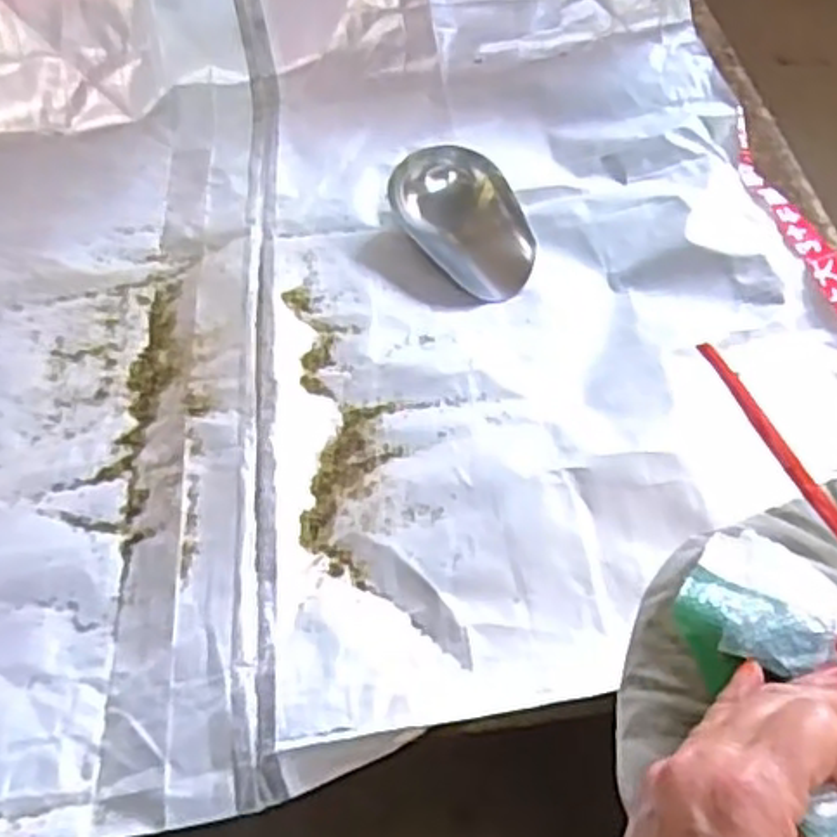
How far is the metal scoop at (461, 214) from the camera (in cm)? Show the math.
Opposite edges: (408, 154), (526, 284)
Real size ≈ 16.3 cm
Size in pixels = √((526 - 408)² + (284 - 154)²) = 176 px
Focal length ≈ 1000 px
Distance = focal length × real size / size in pixels = 1000 × 16.3 / 176 = 92.6 cm
